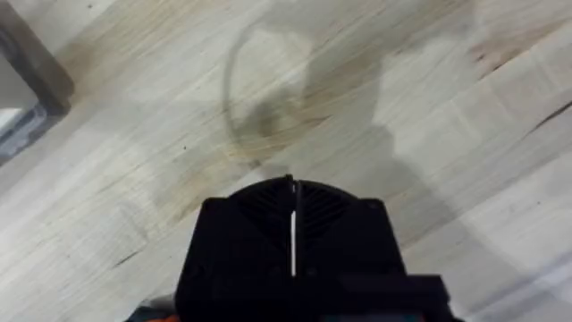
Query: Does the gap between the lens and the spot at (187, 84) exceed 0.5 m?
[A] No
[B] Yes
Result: A
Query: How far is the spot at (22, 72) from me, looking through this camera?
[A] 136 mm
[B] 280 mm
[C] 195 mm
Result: B
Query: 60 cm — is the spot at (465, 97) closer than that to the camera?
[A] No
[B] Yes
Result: B
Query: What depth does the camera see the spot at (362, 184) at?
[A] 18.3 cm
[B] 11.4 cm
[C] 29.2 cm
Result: C
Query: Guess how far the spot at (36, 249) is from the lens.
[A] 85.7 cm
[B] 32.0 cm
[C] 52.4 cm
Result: B
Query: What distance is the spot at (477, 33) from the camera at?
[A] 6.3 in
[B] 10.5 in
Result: B
